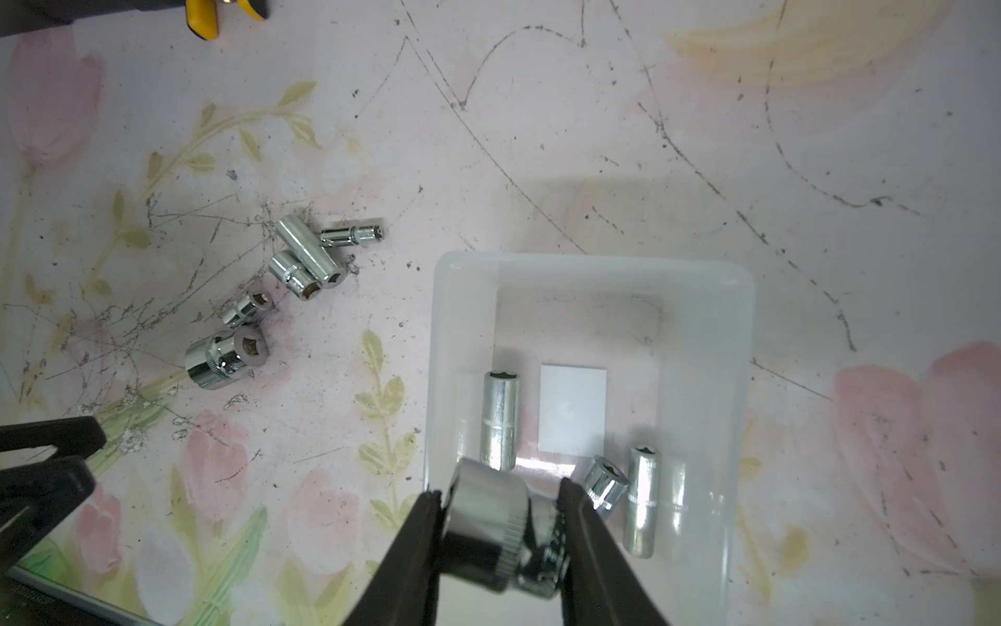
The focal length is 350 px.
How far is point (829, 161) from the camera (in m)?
0.167
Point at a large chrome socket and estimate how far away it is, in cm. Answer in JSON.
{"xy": [500, 529], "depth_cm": 7.9}
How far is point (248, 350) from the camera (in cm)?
22.5
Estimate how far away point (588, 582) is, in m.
0.064
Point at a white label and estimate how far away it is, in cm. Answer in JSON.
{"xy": [572, 408], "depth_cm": 19.4}
